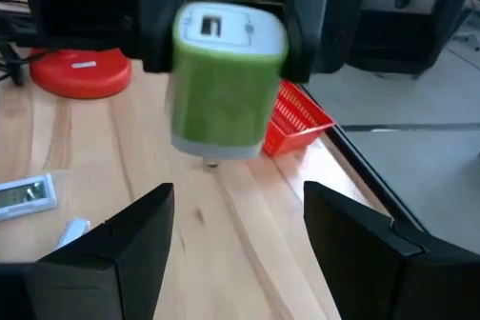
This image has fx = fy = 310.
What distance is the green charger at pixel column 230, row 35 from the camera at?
About 7.1 cm.
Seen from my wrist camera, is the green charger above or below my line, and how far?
Up: 5.4 cm.
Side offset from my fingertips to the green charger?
Left: 0.7 cm.
